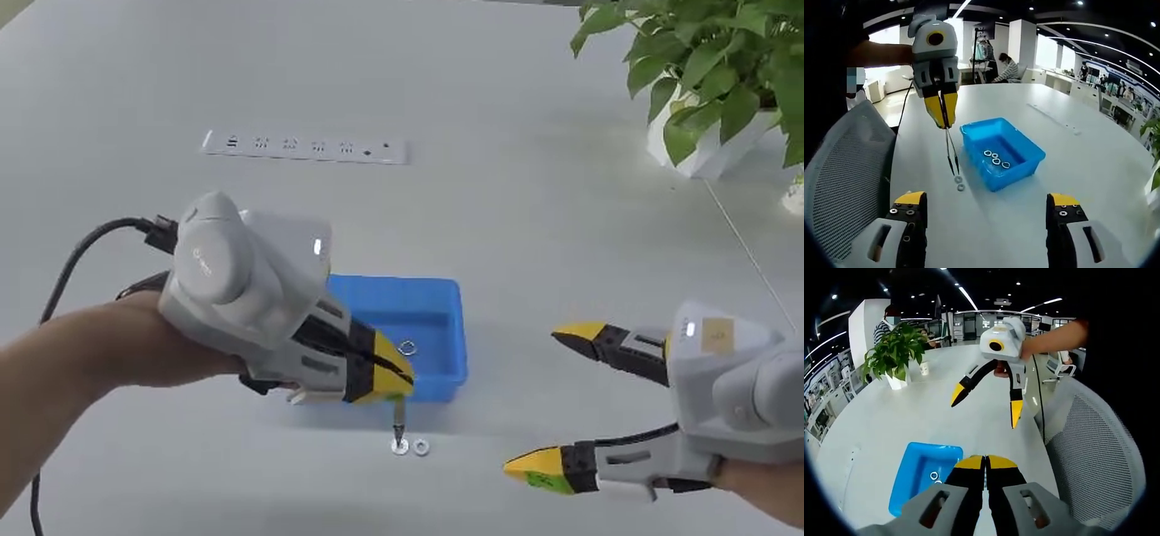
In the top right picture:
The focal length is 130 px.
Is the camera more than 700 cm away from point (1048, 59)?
No.

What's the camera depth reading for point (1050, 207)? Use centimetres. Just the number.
10.4

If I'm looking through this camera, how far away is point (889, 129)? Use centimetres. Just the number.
33.9

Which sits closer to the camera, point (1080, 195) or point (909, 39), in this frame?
point (1080, 195)

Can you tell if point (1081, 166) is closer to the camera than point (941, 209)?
No.

